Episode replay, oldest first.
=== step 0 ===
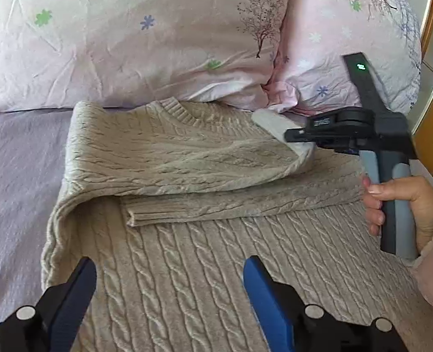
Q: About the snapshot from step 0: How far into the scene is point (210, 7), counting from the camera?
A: It's about 30.8 centimetres away.
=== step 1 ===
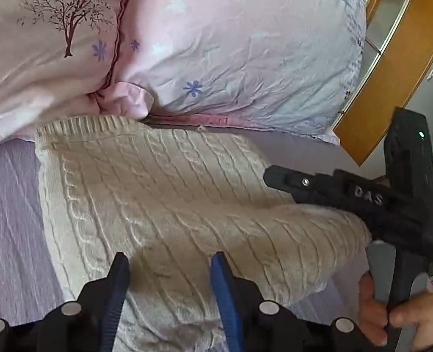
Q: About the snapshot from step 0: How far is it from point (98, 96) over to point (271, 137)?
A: It comes to 25.1 centimetres.
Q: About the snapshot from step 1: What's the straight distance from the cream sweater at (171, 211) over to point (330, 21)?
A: Around 35.1 centimetres.
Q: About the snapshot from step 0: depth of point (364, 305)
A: Roughly 20.4 centimetres from the viewpoint.
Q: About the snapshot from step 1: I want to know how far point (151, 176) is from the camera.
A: Its depth is about 20.4 centimetres.
